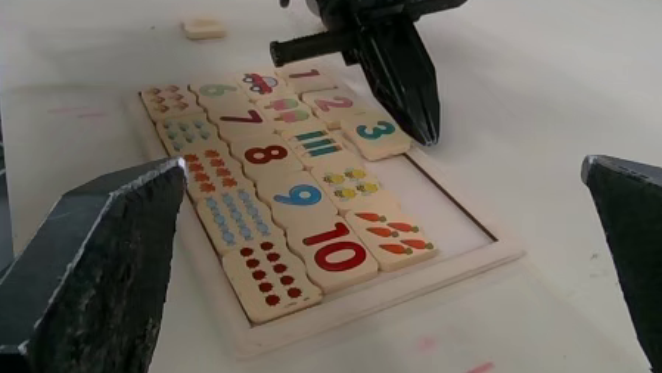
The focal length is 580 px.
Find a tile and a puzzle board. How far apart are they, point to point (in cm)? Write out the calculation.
Tile: pixel (266, 274), depth ≈ 21.9 cm
Puzzle board: pixel (305, 235), depth ≈ 23.9 cm
Gap in the image plane ≈ 1.9 cm
Depth gap = 23.9 - 21.9 = 2.0 cm
Distance = √(gap in the image plane² + depth gap²) = √(1.9² + 2.0²) = 2.8 cm
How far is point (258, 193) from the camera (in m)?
0.261
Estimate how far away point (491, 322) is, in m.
0.213
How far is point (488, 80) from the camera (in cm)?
38.4
